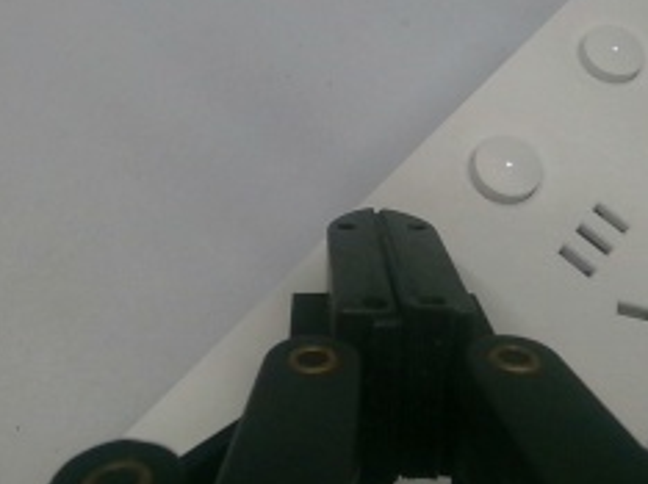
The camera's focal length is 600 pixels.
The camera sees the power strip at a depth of 5 inches.
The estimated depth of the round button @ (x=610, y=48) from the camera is 5 inches.
